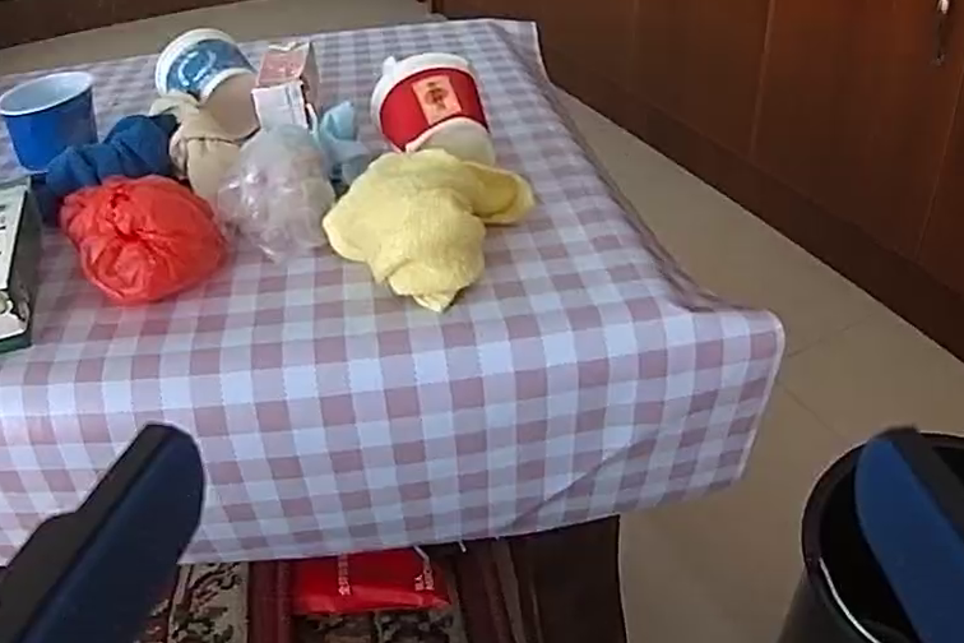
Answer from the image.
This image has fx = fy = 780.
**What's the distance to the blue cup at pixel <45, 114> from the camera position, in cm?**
48.2

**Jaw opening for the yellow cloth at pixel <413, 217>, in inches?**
2.9

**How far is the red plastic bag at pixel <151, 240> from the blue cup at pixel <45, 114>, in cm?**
22.4

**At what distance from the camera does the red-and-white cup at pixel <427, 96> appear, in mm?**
455

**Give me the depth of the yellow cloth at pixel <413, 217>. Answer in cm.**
35.3

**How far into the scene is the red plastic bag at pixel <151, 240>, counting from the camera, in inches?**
13.8

